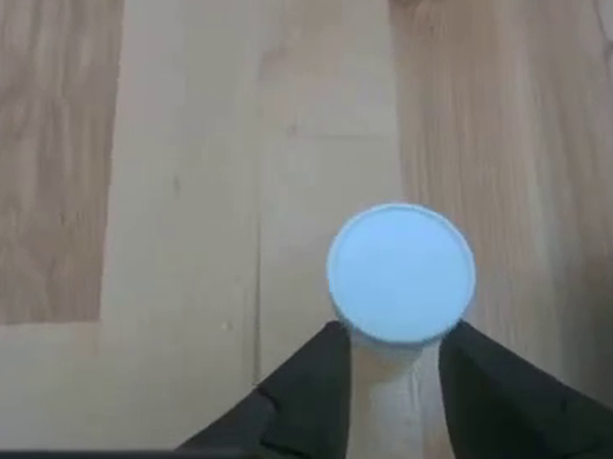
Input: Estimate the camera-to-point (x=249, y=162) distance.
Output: 16.9cm.
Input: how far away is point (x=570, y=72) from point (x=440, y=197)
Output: roughly 6.9cm
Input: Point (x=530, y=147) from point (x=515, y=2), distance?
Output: They're about 5.7cm apart.
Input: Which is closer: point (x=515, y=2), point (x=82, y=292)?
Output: Point (x=82, y=292) is closest.
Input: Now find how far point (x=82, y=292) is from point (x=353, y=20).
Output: Roughly 12.2cm in a straight line.
